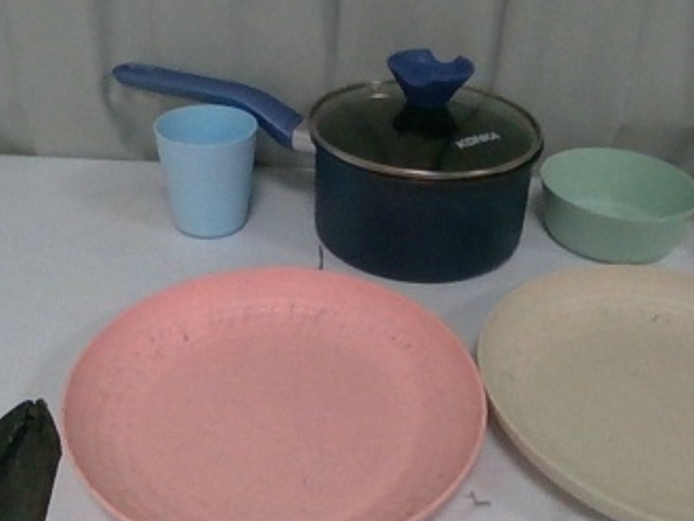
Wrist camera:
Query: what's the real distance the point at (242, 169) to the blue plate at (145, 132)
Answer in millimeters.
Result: I can't see the blue plate here.
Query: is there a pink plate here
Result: yes
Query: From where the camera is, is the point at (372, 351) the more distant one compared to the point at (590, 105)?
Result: no
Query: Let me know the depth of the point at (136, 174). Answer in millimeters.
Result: Close to 718 mm.
